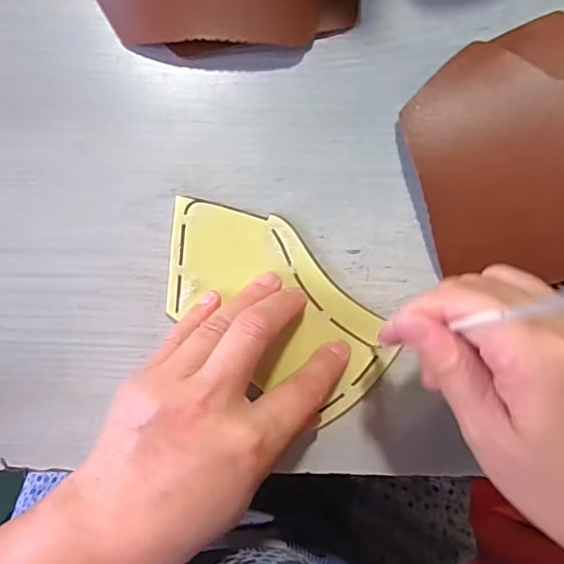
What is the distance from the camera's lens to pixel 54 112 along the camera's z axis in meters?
0.27

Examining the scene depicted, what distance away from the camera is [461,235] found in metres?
0.30

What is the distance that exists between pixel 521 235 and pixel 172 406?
211mm

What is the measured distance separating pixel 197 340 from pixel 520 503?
15.2cm

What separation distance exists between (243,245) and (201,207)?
3.2 centimetres

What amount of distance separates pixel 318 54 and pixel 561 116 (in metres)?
0.13

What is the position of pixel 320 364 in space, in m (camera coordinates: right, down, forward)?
(0.016, 0.044, 0.263)

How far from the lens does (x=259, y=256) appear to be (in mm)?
282

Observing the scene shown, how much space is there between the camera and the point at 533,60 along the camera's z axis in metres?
0.31

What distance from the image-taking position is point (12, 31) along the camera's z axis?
0.877 ft

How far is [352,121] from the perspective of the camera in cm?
31.2

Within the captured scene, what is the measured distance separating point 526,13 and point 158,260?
26.4 centimetres

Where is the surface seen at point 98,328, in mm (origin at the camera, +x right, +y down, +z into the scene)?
(-106, 27, 261)

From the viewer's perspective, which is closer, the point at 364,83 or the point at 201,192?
the point at 201,192

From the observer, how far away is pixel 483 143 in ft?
0.99

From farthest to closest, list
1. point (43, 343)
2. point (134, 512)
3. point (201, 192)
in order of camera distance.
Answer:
point (201, 192) > point (43, 343) > point (134, 512)

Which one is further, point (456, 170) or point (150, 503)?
point (456, 170)

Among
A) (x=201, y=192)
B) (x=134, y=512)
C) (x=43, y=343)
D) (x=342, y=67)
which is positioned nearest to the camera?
(x=134, y=512)

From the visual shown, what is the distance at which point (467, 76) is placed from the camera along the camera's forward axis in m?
0.31

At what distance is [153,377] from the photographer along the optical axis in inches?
8.80

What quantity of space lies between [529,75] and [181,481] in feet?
0.92

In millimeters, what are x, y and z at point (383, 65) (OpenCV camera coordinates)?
(54, -127, 318)
